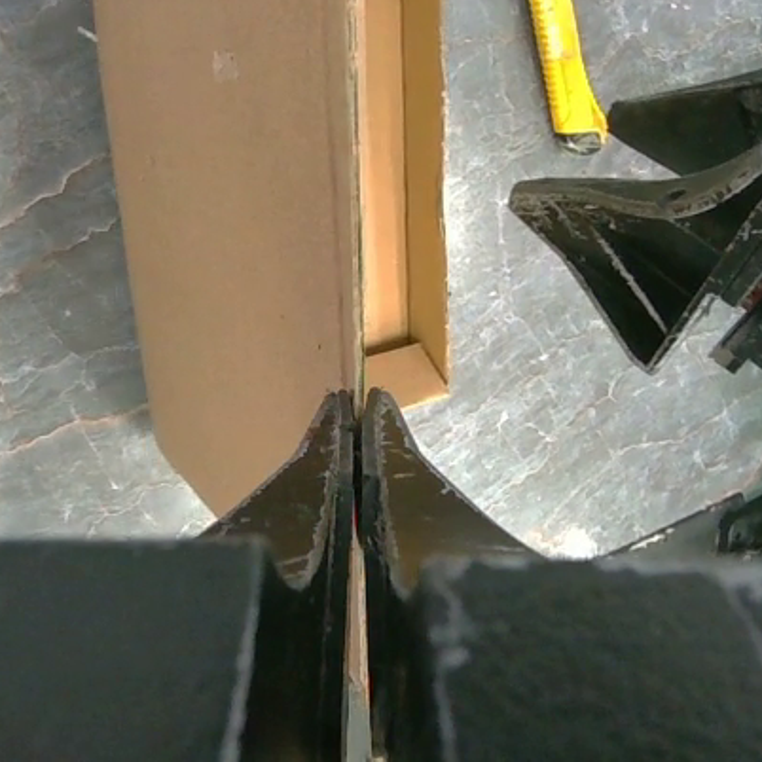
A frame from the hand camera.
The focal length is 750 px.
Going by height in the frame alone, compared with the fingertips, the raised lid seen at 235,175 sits higher.
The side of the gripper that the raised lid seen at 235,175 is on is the left.
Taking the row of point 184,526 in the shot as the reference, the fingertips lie above it.
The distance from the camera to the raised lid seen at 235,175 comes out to 176 millimeters.
